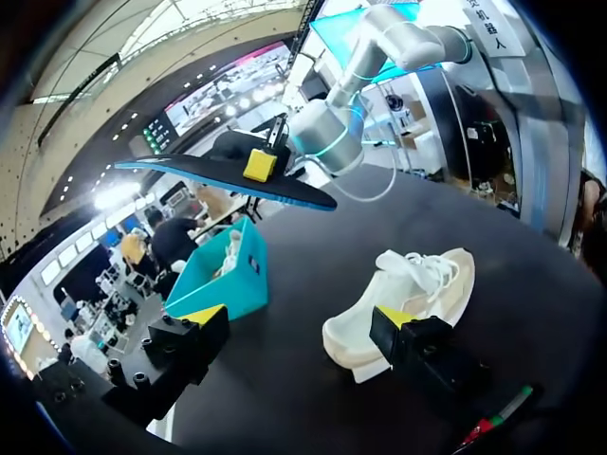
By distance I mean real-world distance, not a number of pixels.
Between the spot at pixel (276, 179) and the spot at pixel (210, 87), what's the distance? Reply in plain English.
The segment joining the spot at pixel (276, 179) and the spot at pixel (210, 87) has a length of 660.8cm.
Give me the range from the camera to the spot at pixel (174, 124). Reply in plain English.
The spot at pixel (174, 124) has a depth from the camera of 463.1cm.
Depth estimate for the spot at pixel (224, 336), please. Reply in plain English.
From where the picture was taken, the spot at pixel (224, 336) is about 9.2cm away.
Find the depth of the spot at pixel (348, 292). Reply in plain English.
Measured from the camera, the spot at pixel (348, 292) is 41.3cm away.
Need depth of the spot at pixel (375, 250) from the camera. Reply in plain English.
Measured from the camera, the spot at pixel (375, 250) is 47.4cm away.
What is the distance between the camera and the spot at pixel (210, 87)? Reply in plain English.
From the viewpoint of this photo, the spot at pixel (210, 87) is 440.5cm away.
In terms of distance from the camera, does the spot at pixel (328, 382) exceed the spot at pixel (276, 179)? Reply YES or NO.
YES
